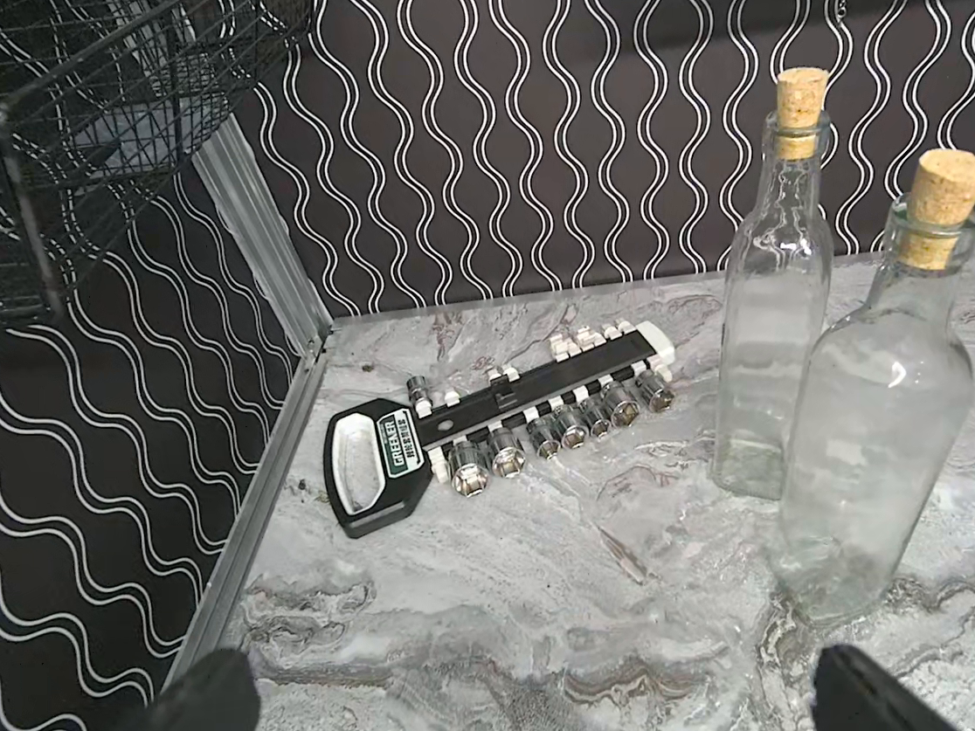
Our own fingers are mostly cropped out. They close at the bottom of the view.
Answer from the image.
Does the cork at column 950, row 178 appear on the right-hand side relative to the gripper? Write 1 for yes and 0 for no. 1
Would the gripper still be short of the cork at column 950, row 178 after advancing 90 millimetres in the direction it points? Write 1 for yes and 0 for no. 1
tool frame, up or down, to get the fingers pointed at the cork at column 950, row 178 Up
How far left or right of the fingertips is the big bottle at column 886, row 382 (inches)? Right by 5.8 inches
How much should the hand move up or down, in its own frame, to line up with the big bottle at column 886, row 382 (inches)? Down by 1.4 inches
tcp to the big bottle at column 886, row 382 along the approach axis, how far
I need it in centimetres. 15.6 centimetres
